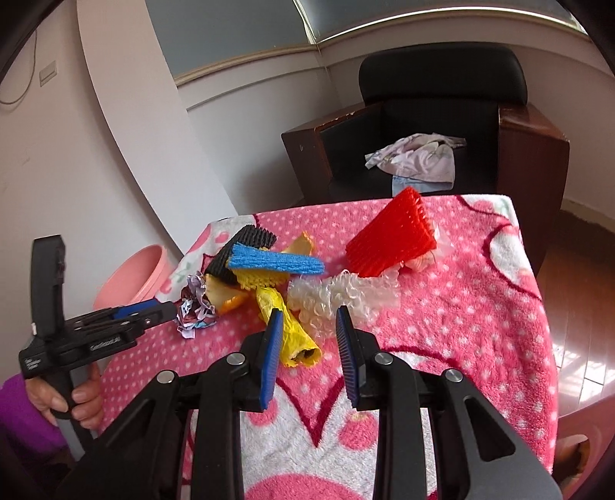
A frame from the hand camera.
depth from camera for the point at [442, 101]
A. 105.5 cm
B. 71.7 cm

B.

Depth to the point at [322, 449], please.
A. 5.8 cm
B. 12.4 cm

B.

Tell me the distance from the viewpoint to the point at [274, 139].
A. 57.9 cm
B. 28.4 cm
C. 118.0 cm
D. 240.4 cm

C.

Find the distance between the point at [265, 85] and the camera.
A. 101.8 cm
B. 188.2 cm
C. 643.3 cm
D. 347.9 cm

A.

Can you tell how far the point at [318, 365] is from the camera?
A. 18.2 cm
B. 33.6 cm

A.

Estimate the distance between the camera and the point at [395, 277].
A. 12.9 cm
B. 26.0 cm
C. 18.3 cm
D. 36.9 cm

C.

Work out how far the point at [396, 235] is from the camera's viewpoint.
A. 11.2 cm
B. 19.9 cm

B.

